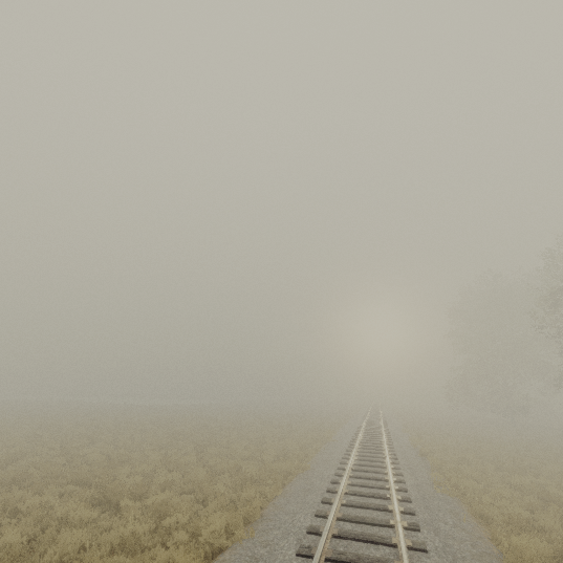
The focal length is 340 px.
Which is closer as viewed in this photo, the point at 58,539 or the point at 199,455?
the point at 58,539

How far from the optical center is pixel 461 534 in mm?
7993

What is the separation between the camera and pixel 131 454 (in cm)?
1526

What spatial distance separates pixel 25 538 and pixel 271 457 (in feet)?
34.2

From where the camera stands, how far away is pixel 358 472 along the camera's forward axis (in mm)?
12915

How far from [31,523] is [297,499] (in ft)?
22.5

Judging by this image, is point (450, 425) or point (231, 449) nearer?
point (231, 449)

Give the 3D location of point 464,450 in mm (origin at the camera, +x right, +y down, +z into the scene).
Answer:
(11044, 10313, 19952)

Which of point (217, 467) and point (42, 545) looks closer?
point (42, 545)

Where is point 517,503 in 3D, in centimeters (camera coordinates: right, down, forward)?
(779, 742, 1088)

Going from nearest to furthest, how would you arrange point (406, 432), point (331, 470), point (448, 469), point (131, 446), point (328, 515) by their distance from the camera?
point (328, 515)
point (331, 470)
point (448, 469)
point (131, 446)
point (406, 432)

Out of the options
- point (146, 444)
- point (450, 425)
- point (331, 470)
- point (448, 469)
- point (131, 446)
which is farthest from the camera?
point (450, 425)

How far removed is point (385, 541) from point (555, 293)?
20.3 m

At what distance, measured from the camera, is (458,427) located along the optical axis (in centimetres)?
3307

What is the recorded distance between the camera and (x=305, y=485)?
1138 cm

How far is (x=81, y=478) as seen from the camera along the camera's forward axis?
36.7 ft

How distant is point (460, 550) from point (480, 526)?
2.70 m

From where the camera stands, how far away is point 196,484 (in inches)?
455

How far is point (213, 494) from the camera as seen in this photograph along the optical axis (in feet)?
35.0

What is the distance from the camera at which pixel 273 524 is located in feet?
26.4
